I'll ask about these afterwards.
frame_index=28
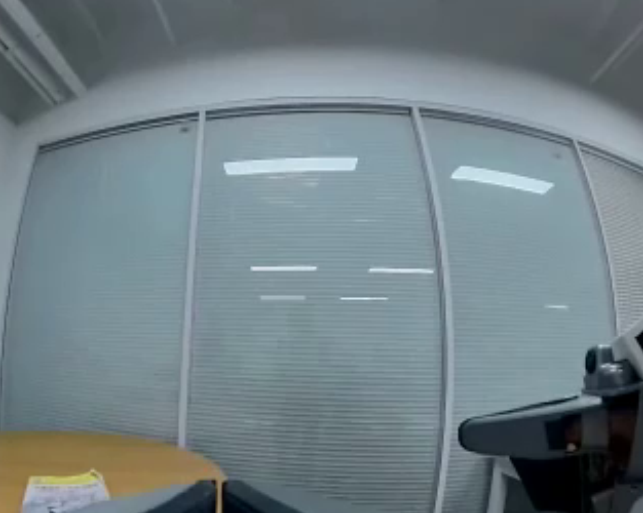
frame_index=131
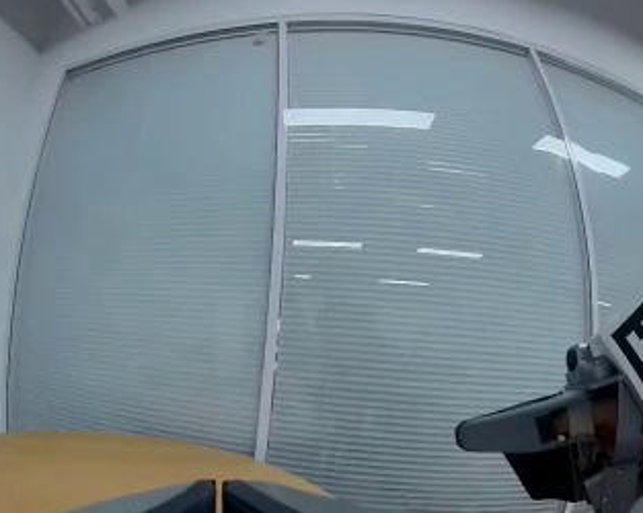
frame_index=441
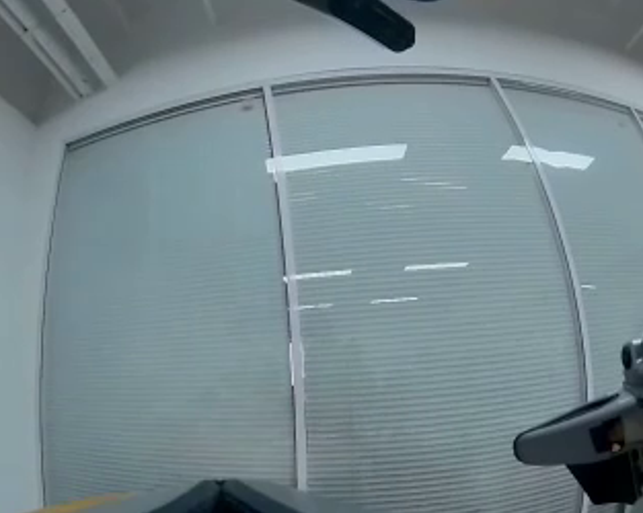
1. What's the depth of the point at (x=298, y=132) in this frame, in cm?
135.3 cm.
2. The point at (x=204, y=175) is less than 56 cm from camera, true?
Nope.
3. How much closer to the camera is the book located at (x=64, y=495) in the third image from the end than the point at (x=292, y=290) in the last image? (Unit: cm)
71.5 cm.
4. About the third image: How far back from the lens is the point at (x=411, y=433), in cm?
92.0 cm.
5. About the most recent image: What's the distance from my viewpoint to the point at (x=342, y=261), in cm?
113.0 cm.
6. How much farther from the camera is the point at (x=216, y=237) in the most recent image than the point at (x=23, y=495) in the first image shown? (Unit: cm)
83.6 cm.
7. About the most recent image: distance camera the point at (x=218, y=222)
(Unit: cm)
117.2 cm.
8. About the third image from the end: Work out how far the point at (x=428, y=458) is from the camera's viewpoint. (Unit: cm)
115.4 cm.
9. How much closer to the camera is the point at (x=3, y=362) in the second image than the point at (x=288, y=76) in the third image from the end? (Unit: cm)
98.7 cm.
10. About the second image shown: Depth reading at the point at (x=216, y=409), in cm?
82.1 cm.
